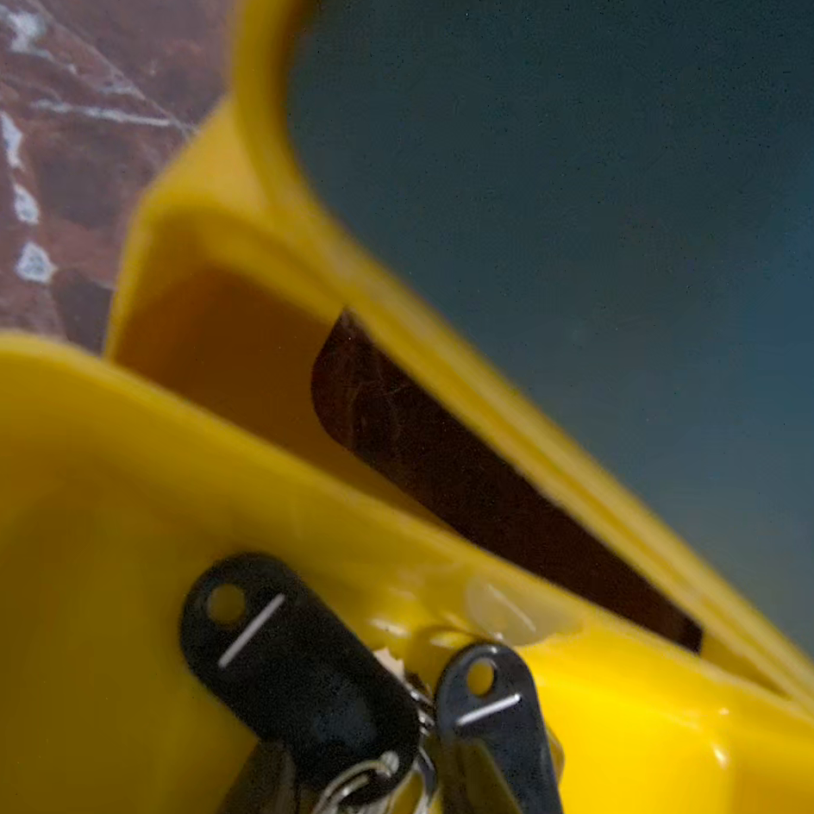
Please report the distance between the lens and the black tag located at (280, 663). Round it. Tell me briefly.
Approximately 10cm.

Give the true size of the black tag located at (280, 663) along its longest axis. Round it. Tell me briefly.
Roughly 5cm at its longest.

